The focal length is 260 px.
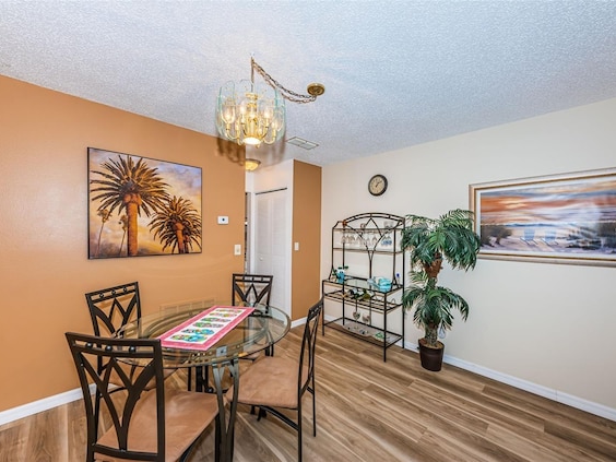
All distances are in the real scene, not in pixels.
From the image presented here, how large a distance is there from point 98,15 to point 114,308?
213cm

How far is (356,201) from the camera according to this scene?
390cm

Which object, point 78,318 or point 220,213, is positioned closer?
point 78,318

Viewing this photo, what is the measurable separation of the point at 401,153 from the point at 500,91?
1.42m

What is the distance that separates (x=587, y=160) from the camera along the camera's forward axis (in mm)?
2190

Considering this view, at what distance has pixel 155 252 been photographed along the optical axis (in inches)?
103

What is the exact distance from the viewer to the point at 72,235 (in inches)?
85.9

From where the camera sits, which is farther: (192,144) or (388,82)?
(192,144)

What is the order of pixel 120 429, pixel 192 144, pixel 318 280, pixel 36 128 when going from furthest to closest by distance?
pixel 318 280 > pixel 192 144 > pixel 36 128 > pixel 120 429

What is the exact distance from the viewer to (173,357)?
1.46 m

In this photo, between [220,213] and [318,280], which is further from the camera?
[318,280]

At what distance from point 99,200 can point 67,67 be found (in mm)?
1018

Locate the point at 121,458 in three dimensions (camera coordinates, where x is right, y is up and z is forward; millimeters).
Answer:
(-843, -1028, 1156)

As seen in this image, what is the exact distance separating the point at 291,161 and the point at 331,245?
1.49 m

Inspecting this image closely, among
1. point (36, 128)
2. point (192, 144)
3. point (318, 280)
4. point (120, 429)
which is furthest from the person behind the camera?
point (318, 280)

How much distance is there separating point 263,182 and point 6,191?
3.00 meters

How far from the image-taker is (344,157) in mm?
3870

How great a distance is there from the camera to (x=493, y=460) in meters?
1.69

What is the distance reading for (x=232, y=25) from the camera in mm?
1405

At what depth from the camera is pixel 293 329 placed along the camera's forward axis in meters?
3.85

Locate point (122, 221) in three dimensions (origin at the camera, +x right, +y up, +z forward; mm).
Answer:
(-1743, 92, 2407)

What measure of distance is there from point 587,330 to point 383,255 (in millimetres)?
1988

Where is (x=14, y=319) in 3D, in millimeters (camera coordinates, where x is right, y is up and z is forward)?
(-2252, -680, 1959)
